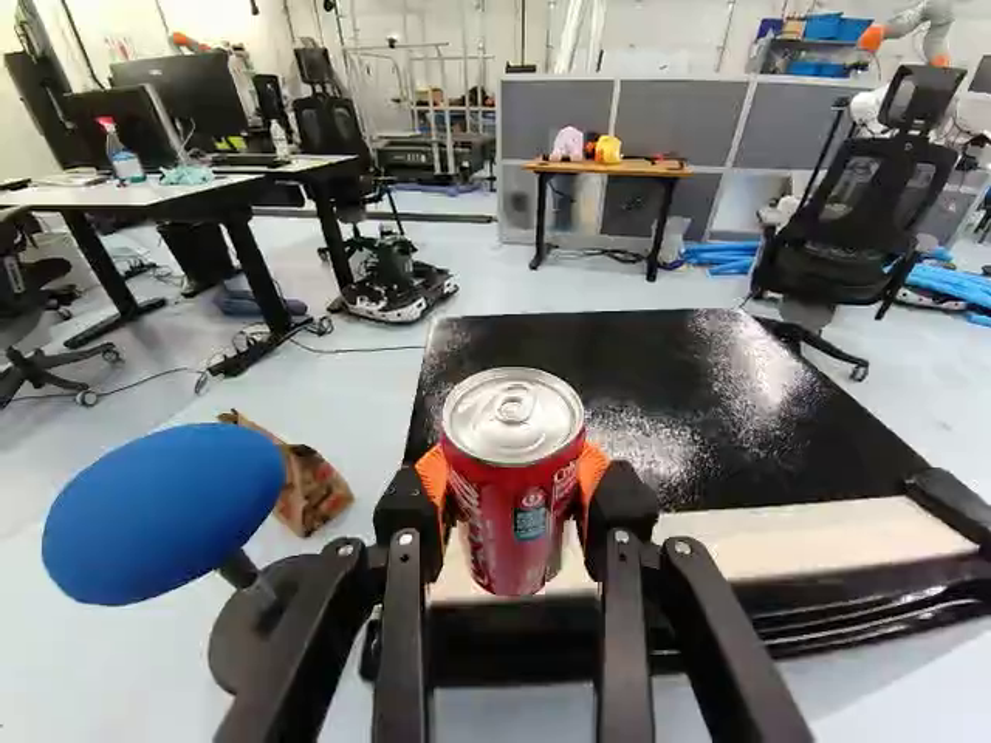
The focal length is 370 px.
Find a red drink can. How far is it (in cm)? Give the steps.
Location: (514, 421)
Edge pixels: (449, 481), (576, 481)
Size in pixels = 576 - 449 = 127 px
Physical size ≈ 4.9 cm
Distance = focal length × physical size / size in pixels = 370 × 4.9 / 127 = 14.3 cm
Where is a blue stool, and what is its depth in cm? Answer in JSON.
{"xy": [163, 511], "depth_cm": 50.5}
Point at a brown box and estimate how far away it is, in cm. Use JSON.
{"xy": [315, 494], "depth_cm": 105.2}
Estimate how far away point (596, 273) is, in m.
2.771
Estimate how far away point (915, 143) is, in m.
1.133
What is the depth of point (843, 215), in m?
1.413
